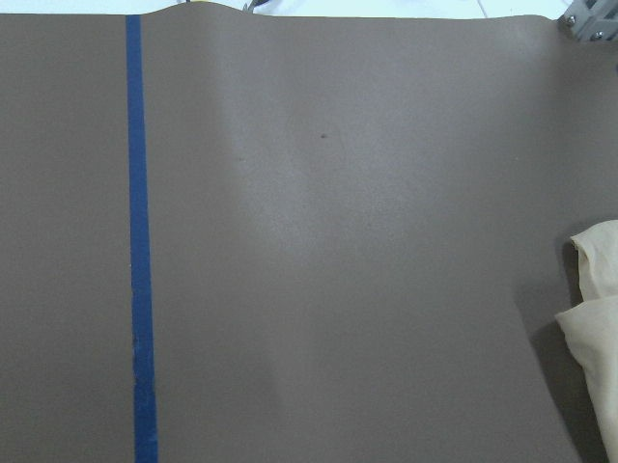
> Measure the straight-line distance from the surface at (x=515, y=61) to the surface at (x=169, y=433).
37.2 centimetres.
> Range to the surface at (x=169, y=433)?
21.5 centimetres.
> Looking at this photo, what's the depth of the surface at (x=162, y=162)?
27.6 centimetres.
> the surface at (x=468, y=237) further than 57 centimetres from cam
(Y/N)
N.
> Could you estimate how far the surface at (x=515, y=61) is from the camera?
37.1 centimetres.
